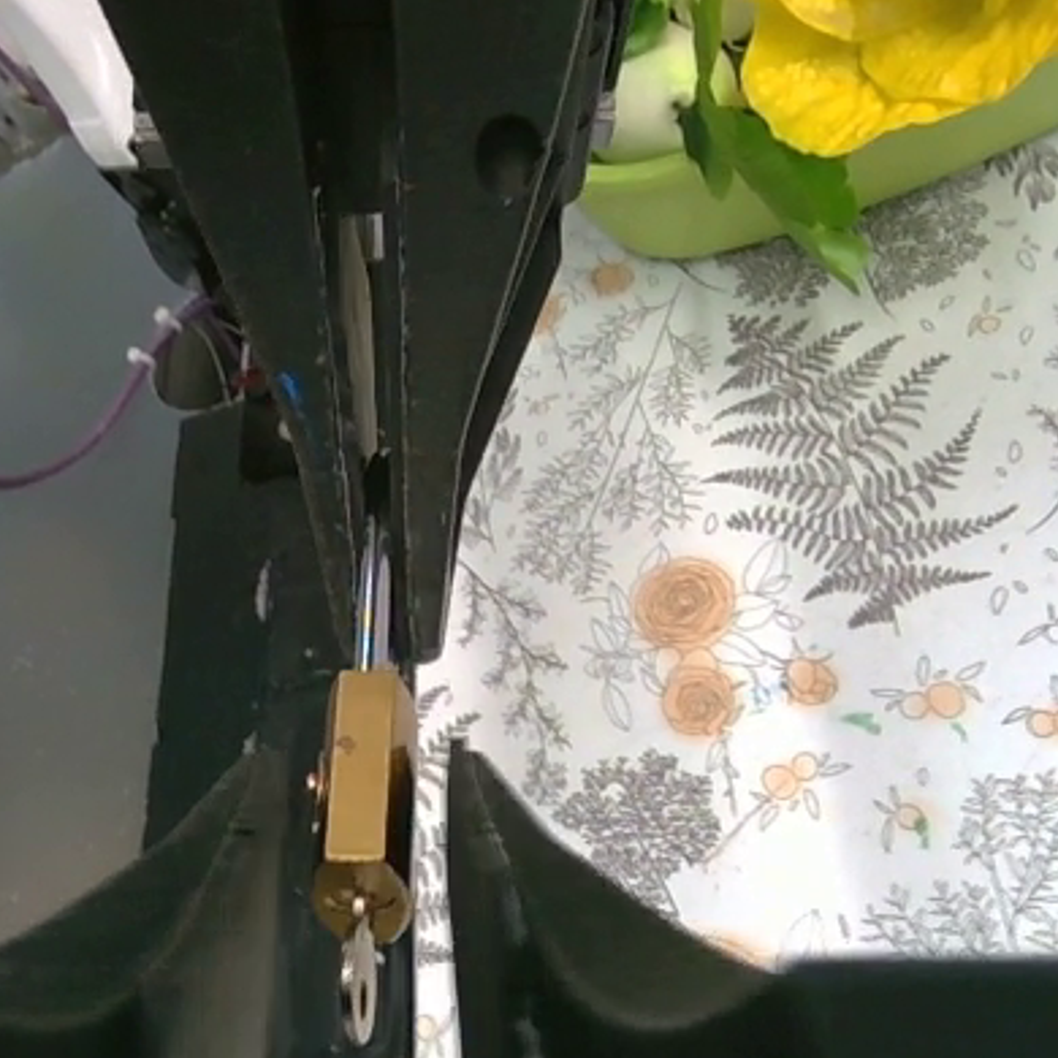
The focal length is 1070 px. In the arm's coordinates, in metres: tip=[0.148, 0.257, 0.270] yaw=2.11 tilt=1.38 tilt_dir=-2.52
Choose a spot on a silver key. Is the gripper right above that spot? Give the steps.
Silver key: pixel (359, 969)
Spot straight below the gripper: (365, 775)
Gap right in the image ≈ 0.004 m
Gap up in the image ≈ -0.029 m
Image right, in the arm's axes = (cos(yaw), sin(yaw)) = (cos(2.11), sin(2.11)) = (-0.513, 0.858)
Image up, in the arm's axes = (-sin(yaw), cos(yaw)) = (-0.858, -0.513)
Move = gap right × image right + gap up × image up = 0.004 × (-0.513, 0.858) + (-0.029) × (-0.858, -0.513) = (0.023, 0.018) m
New position = tip + move = (0.148, 0.257) + (0.023, 0.018) = (0.171, 0.275) m
Distance to move = √(0.023² + 0.018²) = 0.029 m
Lined up (within 0.02 m)? 0.029 ≥ 0.02, so no
